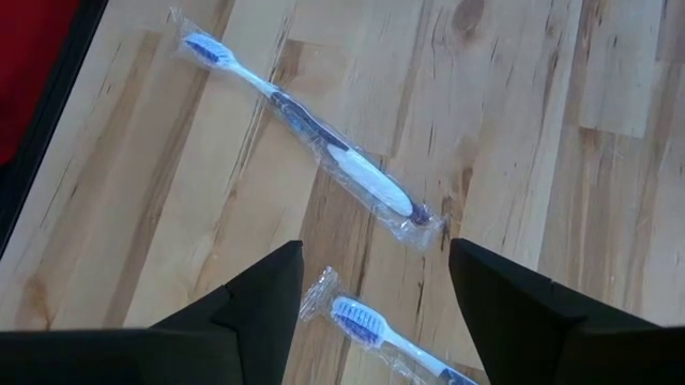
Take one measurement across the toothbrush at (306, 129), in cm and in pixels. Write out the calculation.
True span ~ 17.8 cm
Edge pixels: (194, 33), (417, 225)
Apparent span = sqrt((417 - 194)**2 + (225 - 33)**2) = 294 px
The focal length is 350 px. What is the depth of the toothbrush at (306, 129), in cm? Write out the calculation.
Distance from the camera = focal length * true span / apparent span = 350 * 17.8 / 294 = 21.2 cm
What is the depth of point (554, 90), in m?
0.202
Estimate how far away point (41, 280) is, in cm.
21.0
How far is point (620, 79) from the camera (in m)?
0.200
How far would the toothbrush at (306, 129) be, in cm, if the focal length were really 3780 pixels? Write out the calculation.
Distance from the camera = focal length * true span / apparent span = 3780 * 17.8 / 294 = 228.9 cm
